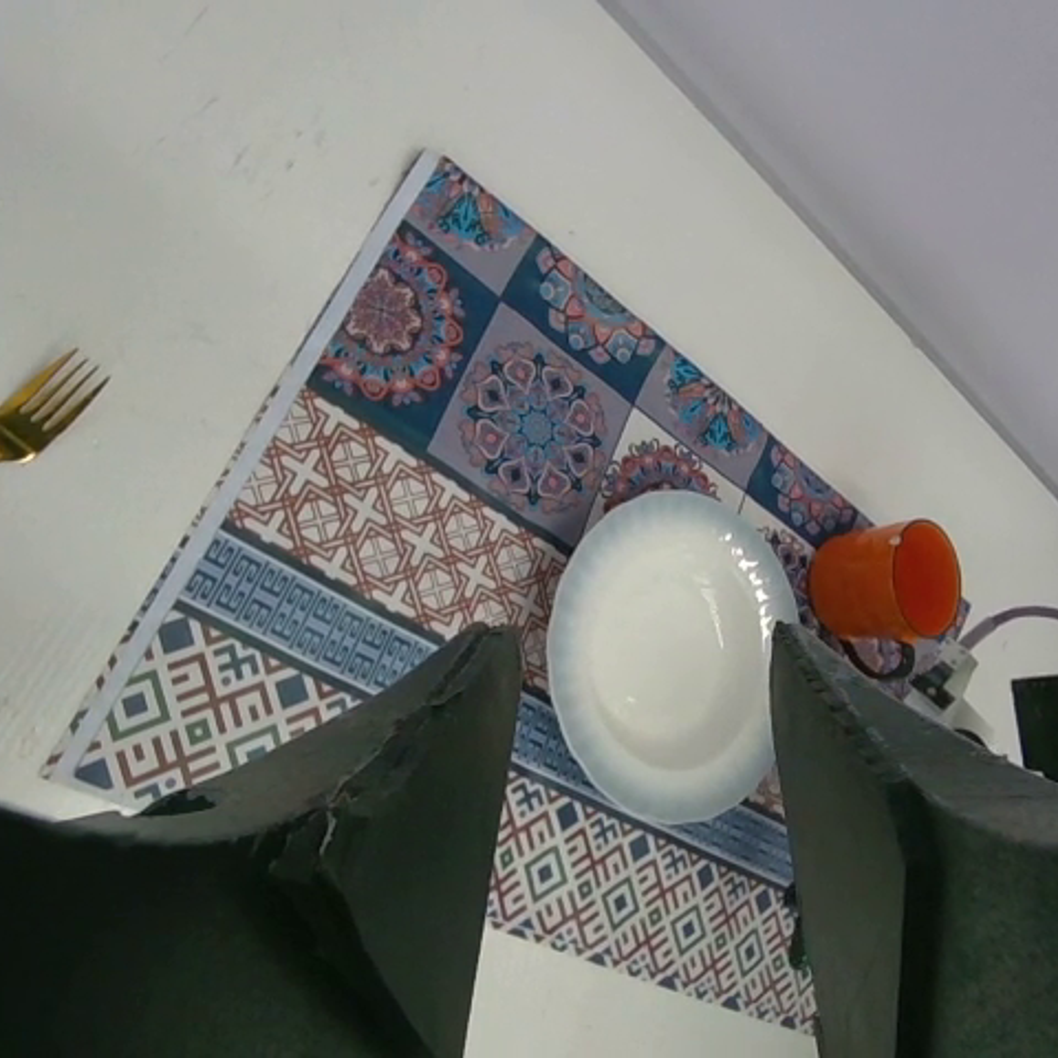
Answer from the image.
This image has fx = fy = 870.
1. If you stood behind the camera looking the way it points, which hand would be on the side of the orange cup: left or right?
Right.
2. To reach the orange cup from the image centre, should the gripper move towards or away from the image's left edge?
Away from.
